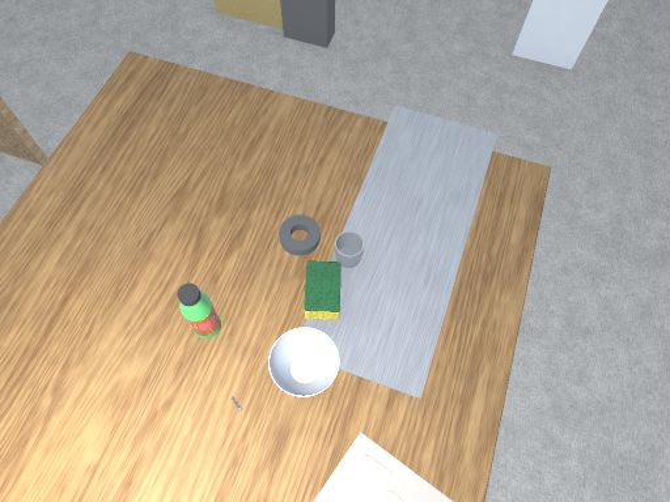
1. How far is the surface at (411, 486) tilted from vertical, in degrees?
90°
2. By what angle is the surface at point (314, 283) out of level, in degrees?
0°
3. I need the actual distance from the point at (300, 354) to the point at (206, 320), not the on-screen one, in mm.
155 mm
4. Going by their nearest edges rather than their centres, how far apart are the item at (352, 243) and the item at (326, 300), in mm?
8 mm
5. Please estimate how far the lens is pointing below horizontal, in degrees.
62°
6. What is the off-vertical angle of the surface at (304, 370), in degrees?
90°
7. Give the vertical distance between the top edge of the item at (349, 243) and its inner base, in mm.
46 mm
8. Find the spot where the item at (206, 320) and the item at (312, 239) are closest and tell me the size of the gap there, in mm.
159 mm
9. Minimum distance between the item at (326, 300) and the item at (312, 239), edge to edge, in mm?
32 mm
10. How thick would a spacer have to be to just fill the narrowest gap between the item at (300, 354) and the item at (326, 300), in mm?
30 mm
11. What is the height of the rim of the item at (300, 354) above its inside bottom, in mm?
43 mm
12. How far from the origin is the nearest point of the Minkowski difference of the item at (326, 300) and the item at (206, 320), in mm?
134 mm
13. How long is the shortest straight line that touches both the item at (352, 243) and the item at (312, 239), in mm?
34 mm
